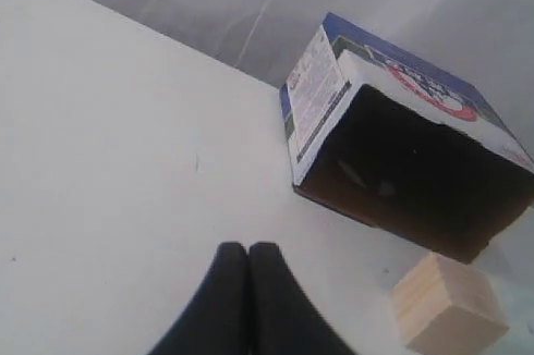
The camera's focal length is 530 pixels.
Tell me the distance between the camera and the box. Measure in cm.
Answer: 56.5 centimetres.
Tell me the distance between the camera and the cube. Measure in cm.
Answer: 42.2 centimetres.
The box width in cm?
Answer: 31.5 centimetres.
